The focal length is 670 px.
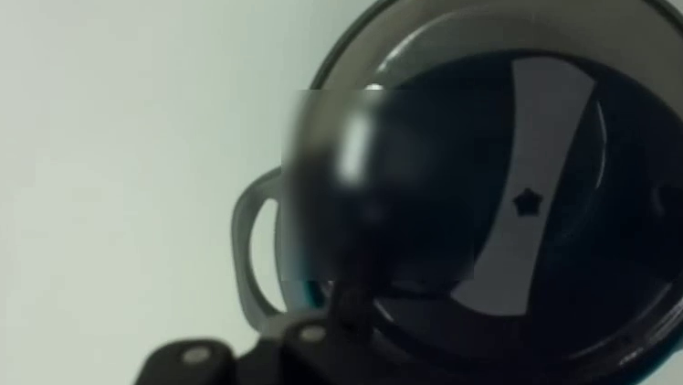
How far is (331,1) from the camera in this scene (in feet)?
0.77

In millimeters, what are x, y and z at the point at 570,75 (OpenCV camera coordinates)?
(53, -27, 149)

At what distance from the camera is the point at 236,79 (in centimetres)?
24.8

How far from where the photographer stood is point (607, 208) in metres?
0.16

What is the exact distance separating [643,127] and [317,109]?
0.08 metres

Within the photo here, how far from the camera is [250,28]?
0.24 metres

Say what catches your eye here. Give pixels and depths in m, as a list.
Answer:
- grey strap-like handle (543, 134): 0.148 m

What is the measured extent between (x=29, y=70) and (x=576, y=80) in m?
0.20

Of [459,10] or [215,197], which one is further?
[215,197]

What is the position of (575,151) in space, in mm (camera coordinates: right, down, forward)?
(54, -9, 149)

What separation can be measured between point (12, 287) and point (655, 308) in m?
0.25

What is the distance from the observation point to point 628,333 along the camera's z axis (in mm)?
167

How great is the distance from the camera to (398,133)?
6.19 inches

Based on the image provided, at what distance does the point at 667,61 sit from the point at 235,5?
0.482 feet

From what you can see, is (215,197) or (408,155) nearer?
(408,155)

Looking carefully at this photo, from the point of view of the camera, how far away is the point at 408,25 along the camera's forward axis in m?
0.16

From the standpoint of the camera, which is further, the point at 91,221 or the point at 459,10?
the point at 91,221

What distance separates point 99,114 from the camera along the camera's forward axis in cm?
25.9
